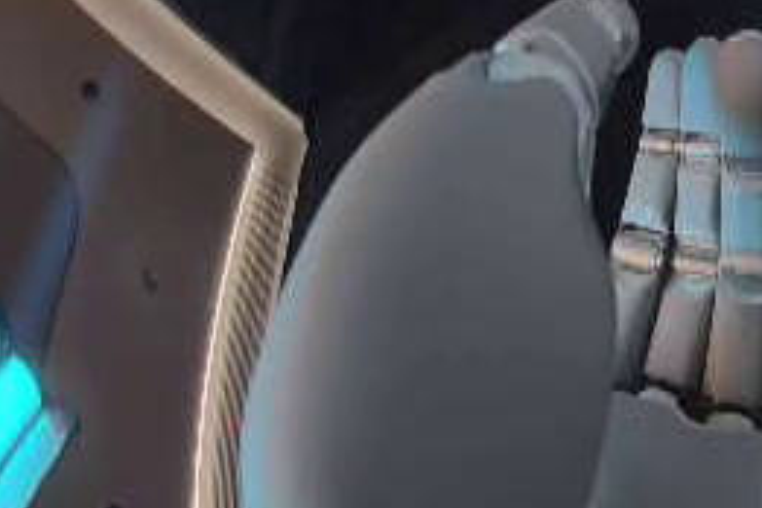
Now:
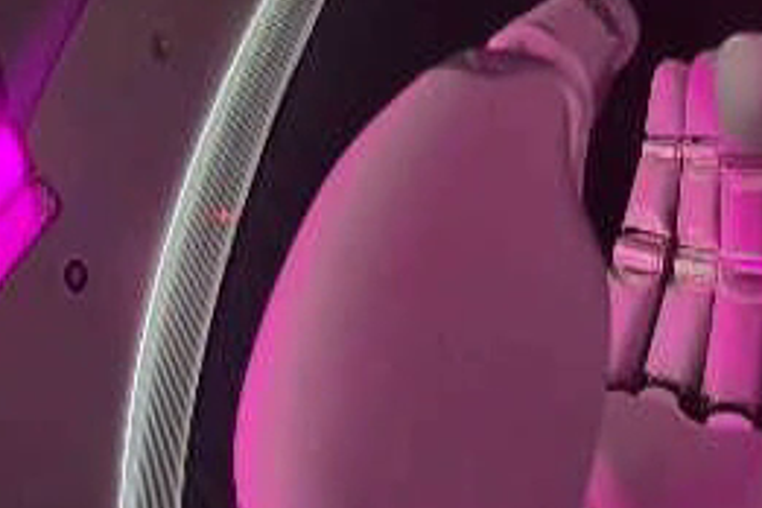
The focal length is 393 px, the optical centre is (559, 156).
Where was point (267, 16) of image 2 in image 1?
[247, 218]
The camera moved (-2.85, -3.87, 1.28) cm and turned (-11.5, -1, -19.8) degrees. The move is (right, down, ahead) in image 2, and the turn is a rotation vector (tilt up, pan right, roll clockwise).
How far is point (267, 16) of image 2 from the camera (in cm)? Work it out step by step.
Same point in image 1: (247, 218)
Lens distortion: too large to triangulate
Depth by eye ≈ 118.0 cm
